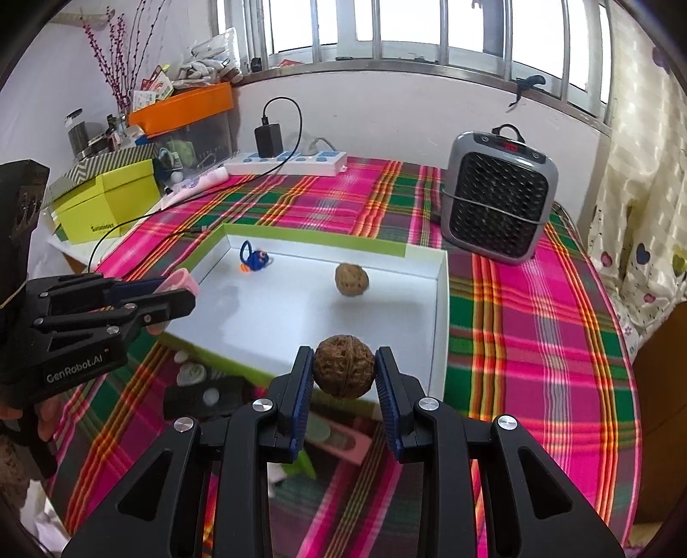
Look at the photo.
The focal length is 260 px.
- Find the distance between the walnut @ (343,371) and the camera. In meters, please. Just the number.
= 0.106
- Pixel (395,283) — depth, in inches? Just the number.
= 9.5
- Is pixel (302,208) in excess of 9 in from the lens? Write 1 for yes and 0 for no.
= 1
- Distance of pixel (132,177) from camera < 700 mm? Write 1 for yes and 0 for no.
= 1
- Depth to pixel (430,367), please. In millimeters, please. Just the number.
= 181
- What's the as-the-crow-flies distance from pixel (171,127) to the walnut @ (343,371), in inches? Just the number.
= 24.3
